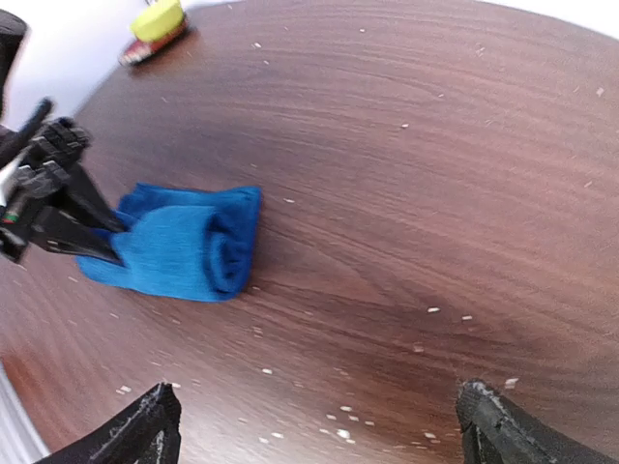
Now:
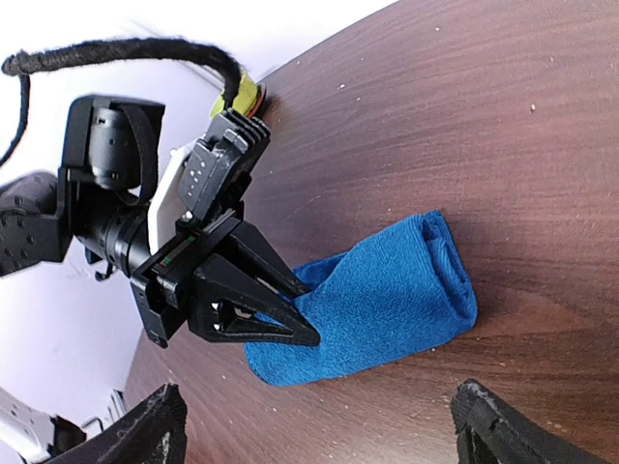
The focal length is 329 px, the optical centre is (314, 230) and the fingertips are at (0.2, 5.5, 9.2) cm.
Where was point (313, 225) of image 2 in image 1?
[185, 159]
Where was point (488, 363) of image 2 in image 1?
[297, 309]
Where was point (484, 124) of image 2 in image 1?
[359, 123]
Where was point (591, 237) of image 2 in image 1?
[407, 238]
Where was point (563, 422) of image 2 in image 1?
[349, 372]
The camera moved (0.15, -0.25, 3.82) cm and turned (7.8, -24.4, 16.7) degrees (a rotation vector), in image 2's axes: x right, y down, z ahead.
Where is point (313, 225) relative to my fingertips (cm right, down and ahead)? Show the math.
In image 1: (185, 159)
Lens distortion: too large to triangulate
Estimated depth: about 30.1 cm
Right of the camera = (x - centre x) * depth / focal length = (313 - 314) * 30.1 / 329 = -0.1 cm
Down from the camera = (y - centre y) * depth / focal length = (225 - 230) * 30.1 / 329 = -0.5 cm
From the fingertips = (right, down, depth) - fingertips = (-0.1, -0.5, 30.1) - (0.2, 5.5, 9.2) = (-0.3, -6.0, 20.9) cm
If I closed now, would that point be between the fingertips? no
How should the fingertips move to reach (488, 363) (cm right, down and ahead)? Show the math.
In image 1: (297, 309)
Lens distortion: too large to triangulate
Estimated depth: about 14.4 cm
Right of the camera: about 9.1 cm
Down from the camera: about 6.9 cm
From the fingertips = (right, down, depth) - fingertips = (9.1, 6.9, 14.4) - (0.2, 5.5, 9.2) = (8.9, 1.4, 5.2) cm
If I closed now, would that point be between the fingertips? no
